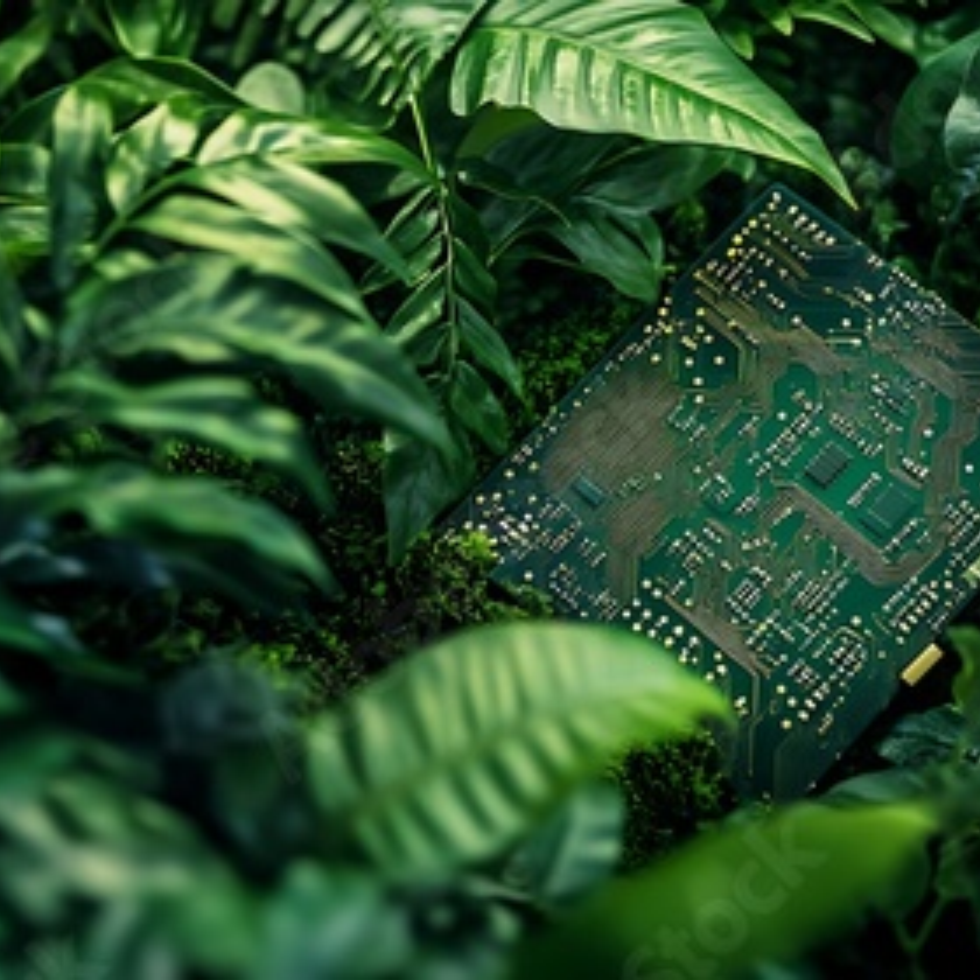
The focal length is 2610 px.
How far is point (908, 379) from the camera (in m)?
1.206
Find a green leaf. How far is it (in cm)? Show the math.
Location: (491, 736)
Edges: (320, 806), (680, 666)
Apparent span = sqrt((680 - 320)^2 + (806 - 666)^2) = 386 px
Actual span: about 12.0 cm
Depth = focal length * actual span / apparent span = 2610 * 12.0 / 386 = 81.1 cm
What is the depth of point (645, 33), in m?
1.179
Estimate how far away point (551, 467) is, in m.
1.211
